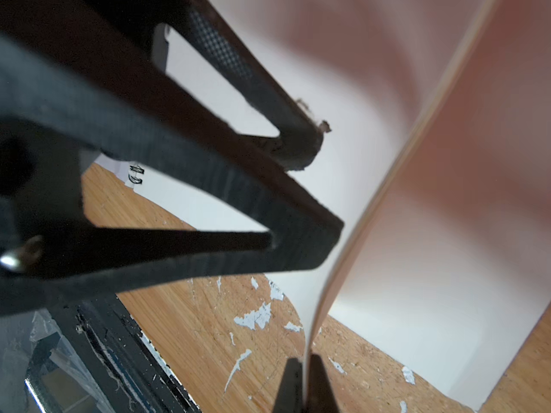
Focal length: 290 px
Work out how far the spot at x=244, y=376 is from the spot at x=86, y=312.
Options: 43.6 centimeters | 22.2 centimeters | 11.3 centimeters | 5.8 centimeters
22.2 centimeters
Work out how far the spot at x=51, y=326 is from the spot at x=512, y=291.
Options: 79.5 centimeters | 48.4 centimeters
48.4 centimeters
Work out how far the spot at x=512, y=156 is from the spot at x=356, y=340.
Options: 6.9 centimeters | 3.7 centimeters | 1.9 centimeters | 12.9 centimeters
12.9 centimeters
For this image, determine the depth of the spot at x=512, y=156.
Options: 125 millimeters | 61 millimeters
125 millimeters
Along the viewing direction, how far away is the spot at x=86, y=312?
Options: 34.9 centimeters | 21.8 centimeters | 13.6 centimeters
34.9 centimeters
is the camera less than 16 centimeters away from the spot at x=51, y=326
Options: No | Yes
No
